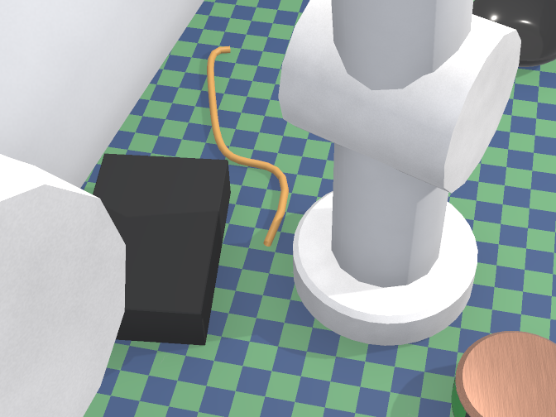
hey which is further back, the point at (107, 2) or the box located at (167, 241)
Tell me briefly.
I'd go with the box located at (167, 241).
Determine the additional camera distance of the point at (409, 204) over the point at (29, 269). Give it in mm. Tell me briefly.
Just about 425 millimeters.
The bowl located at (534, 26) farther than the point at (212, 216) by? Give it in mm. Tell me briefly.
191 millimeters, approximately.
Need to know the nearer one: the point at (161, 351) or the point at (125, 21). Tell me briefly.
Pretty sure it's the point at (125, 21).
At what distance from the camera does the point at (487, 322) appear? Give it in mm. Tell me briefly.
Roughly 734 millimeters.
